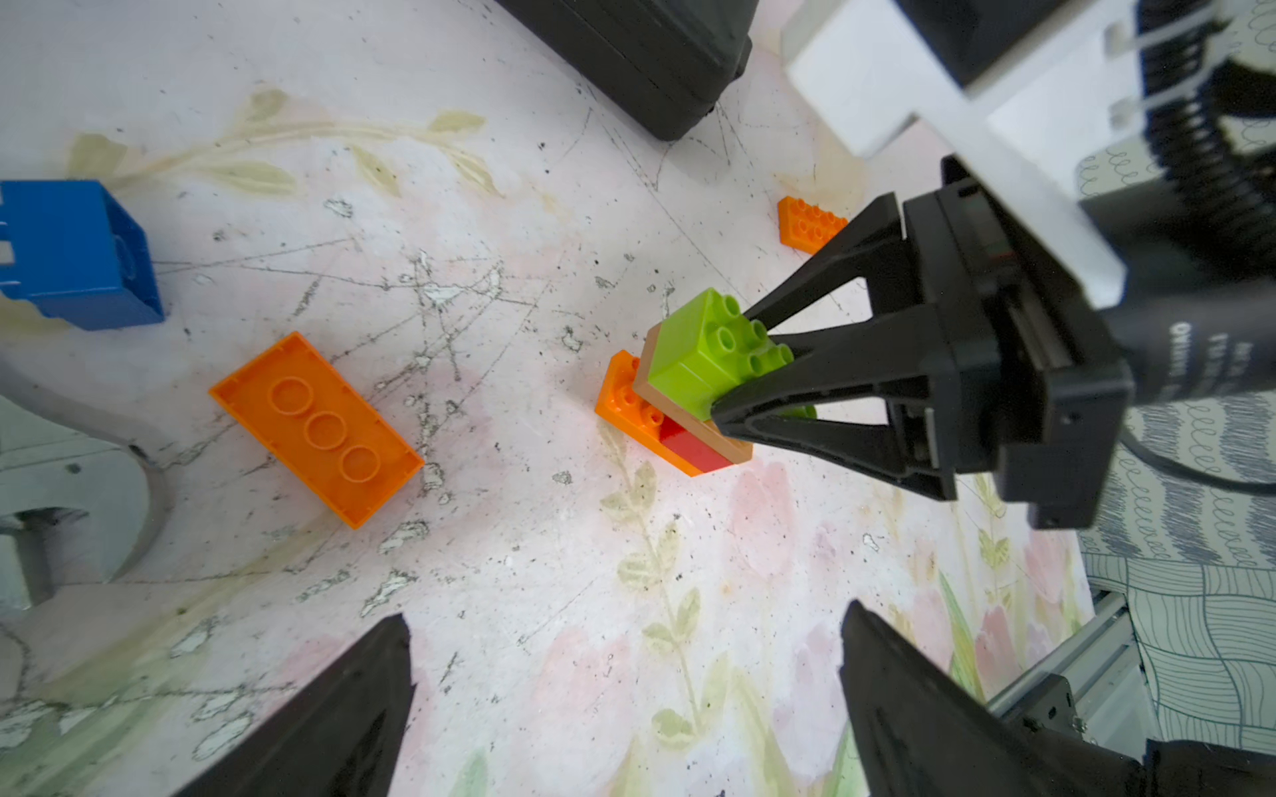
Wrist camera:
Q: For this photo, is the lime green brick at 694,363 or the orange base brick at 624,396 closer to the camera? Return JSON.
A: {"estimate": "lime green brick"}
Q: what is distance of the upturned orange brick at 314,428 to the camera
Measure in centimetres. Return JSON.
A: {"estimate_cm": 15.8}
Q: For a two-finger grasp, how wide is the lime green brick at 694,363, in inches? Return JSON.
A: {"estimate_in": 1.7}
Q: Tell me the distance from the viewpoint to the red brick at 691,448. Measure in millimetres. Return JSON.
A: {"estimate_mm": 204}
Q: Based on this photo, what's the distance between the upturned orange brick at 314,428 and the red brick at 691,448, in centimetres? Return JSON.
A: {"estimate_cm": 14.8}
